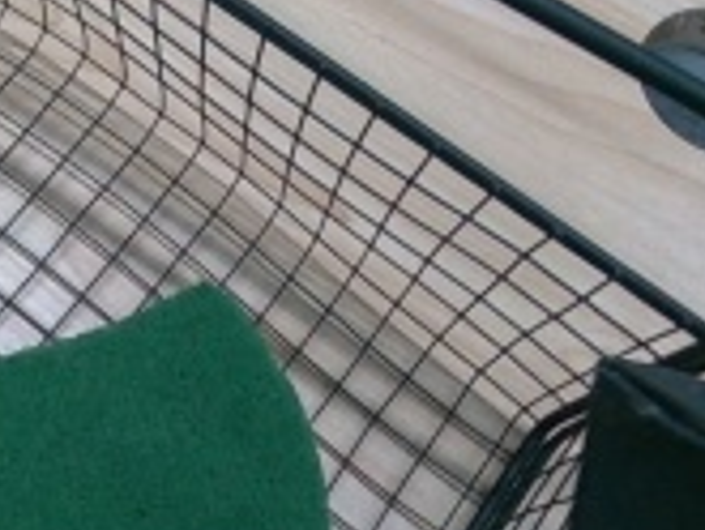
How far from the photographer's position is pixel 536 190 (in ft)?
0.874

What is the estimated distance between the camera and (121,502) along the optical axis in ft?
0.569

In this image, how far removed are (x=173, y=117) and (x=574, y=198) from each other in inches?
4.29

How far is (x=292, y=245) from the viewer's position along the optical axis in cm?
24.1

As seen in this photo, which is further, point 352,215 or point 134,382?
point 352,215

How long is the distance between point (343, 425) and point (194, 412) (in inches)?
1.98

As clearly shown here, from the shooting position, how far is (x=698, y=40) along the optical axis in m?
0.306

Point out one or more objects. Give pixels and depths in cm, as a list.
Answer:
- green scouring sponge [104, 485]: 17.4 cm

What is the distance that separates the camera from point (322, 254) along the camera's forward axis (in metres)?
0.242

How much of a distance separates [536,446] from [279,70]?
4.66 inches

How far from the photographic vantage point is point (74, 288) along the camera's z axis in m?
0.221

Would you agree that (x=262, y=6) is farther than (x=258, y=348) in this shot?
Yes

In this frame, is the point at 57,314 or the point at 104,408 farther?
the point at 57,314

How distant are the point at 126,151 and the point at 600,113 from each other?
13.2cm

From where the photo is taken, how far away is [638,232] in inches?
10.58

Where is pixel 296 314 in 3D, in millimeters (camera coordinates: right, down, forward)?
(-14, 12, 234)

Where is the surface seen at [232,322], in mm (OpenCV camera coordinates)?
(-26, 12, 201)

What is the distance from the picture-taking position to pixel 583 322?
0.832 feet
